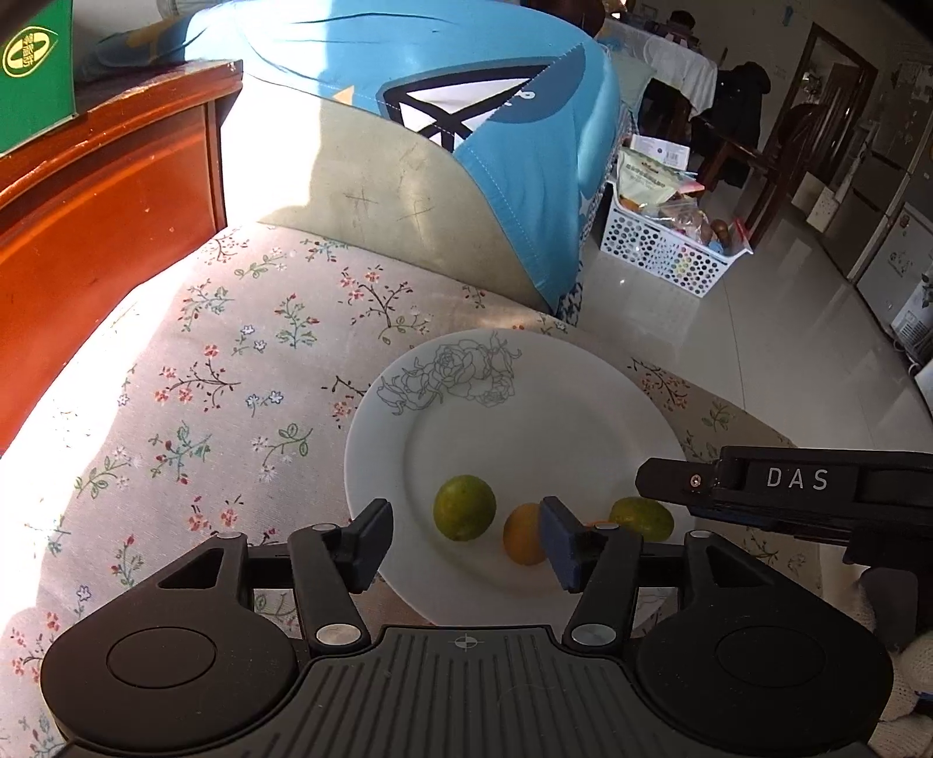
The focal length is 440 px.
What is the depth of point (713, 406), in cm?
31.6
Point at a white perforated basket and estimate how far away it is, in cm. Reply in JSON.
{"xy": [633, 238], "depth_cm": 106.7}
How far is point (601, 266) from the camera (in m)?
1.113
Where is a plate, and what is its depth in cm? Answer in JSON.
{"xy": [523, 411], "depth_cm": 27.0}
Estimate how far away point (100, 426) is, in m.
0.205
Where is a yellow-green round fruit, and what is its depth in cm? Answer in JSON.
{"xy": [465, 501], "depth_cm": 20.0}
